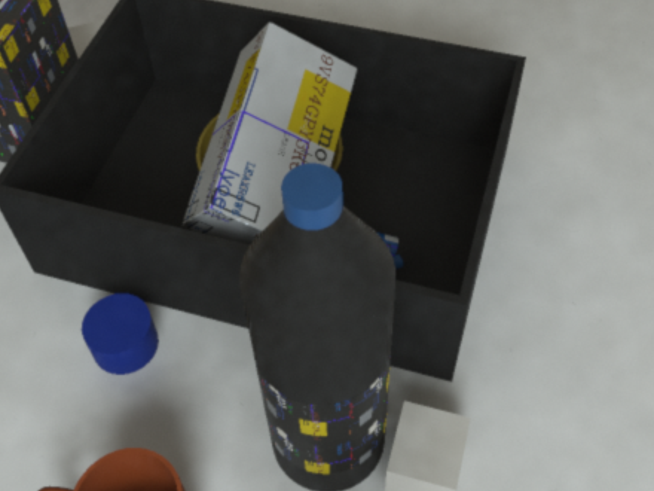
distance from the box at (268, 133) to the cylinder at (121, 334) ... 20 cm.
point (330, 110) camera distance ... 72 cm.
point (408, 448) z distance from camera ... 62 cm.
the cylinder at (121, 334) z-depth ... 69 cm.
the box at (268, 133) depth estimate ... 68 cm.
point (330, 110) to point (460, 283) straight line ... 19 cm.
